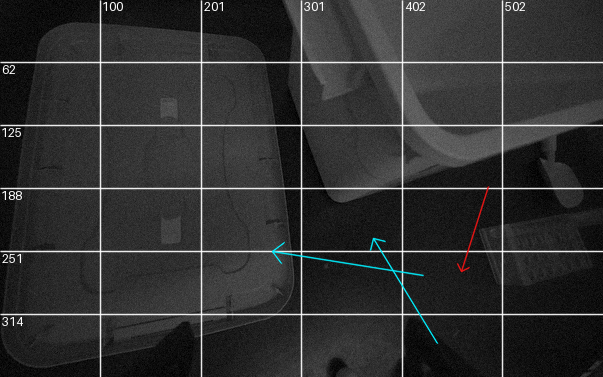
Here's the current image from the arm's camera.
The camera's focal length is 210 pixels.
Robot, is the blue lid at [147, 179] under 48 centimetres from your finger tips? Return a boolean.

True

